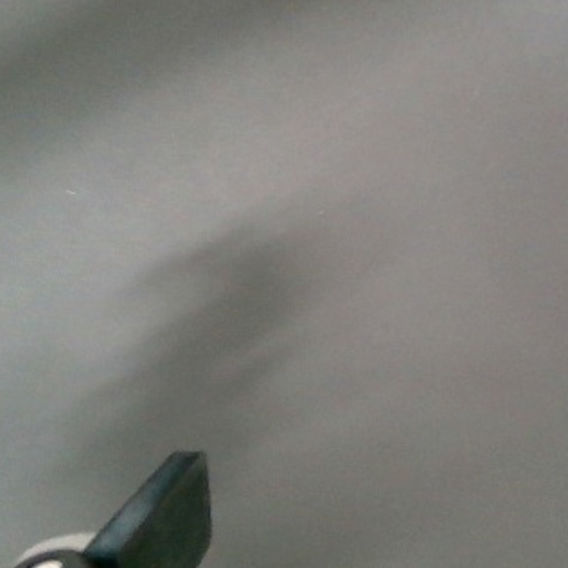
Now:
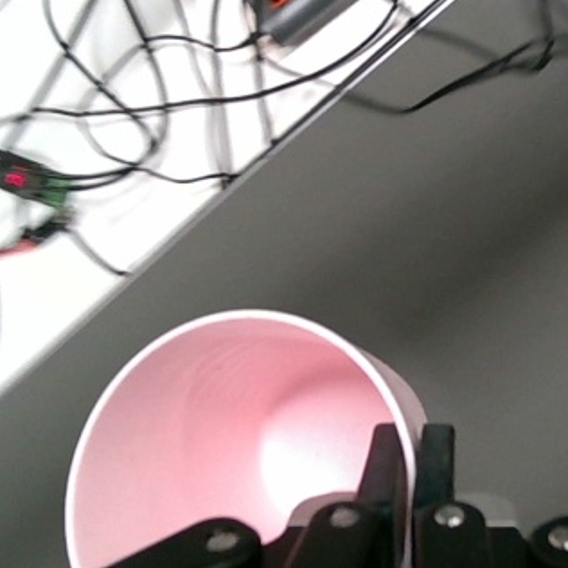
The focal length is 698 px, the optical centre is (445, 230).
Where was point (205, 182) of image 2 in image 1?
out of view
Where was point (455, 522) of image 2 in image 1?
on the gripper
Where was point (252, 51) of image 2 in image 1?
out of view
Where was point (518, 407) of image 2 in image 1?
out of view
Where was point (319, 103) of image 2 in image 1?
out of view
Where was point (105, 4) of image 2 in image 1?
out of view
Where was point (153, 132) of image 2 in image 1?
out of view
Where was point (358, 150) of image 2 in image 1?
out of view
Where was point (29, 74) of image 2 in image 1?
out of view
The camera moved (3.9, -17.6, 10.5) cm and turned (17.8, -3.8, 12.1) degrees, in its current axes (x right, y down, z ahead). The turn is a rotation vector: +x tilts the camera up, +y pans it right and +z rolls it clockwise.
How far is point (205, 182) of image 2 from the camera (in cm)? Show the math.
Match in image 1: out of view, so can't triangulate
Depth by eye ≈ 58.4 cm
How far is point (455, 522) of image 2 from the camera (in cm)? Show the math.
Match in image 1: it moves with the camera, so can't triangulate
Depth by eye ≈ 11.7 cm
